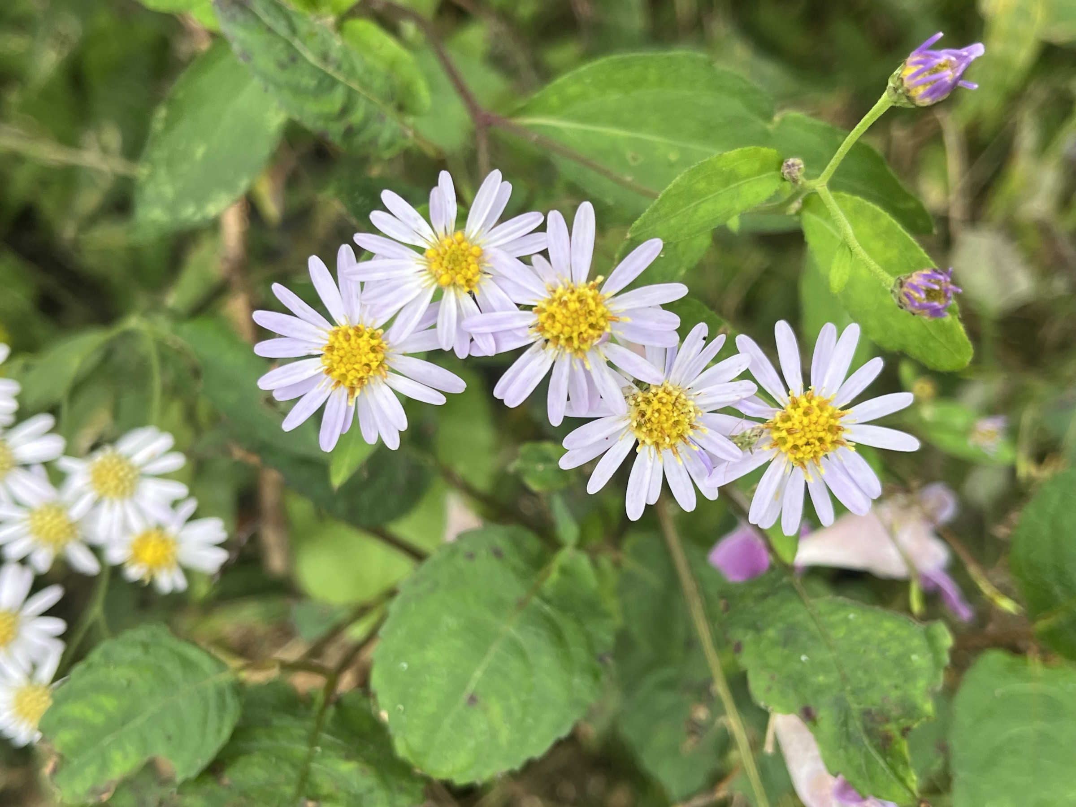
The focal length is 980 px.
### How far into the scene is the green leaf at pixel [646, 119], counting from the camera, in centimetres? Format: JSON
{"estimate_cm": 13.5}

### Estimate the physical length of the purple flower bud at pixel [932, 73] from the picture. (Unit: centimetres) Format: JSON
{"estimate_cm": 1.1}

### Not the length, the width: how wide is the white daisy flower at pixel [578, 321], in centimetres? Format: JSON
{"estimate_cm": 2.5}

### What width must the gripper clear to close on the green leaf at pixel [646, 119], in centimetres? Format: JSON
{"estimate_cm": 2.1}

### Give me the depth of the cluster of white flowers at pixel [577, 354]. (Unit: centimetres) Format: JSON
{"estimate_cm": 11.6}

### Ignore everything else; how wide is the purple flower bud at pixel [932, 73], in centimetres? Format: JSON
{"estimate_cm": 0.6}

